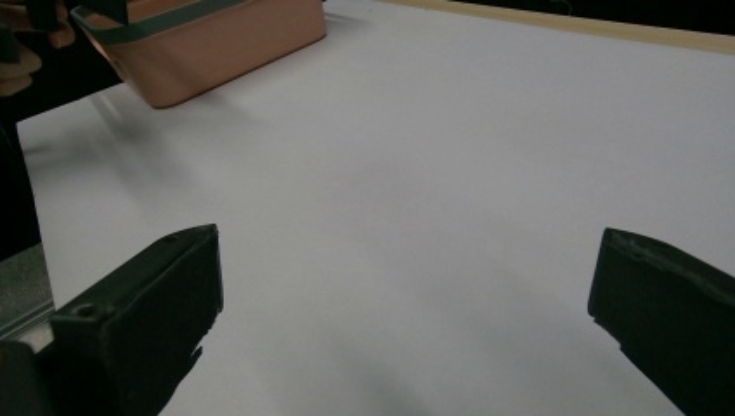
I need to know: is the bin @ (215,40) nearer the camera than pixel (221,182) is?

no

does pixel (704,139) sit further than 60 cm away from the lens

no

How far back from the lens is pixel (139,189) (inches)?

approximately 12.3 in

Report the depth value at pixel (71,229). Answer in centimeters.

approximately 28.9 cm

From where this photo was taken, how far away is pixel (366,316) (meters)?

approximately 0.193 m

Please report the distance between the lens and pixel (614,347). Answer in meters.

approximately 0.161 m

